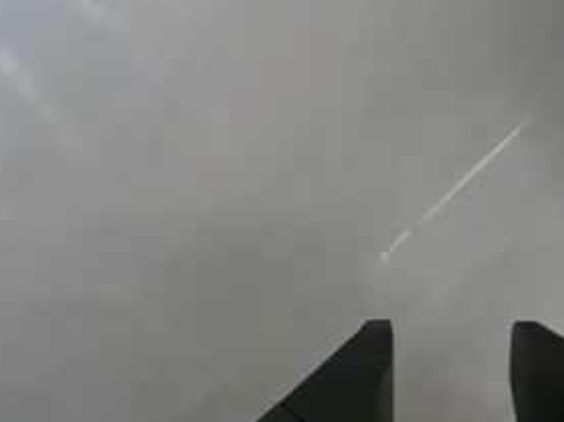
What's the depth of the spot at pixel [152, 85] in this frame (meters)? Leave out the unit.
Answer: 0.196
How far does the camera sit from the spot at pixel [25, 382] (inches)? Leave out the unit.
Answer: 6.9
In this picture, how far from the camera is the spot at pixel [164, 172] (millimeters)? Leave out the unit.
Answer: 188
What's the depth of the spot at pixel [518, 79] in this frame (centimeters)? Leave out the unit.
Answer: 18.3
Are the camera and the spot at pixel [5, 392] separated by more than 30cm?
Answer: No.
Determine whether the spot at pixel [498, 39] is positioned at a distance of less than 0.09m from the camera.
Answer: No.
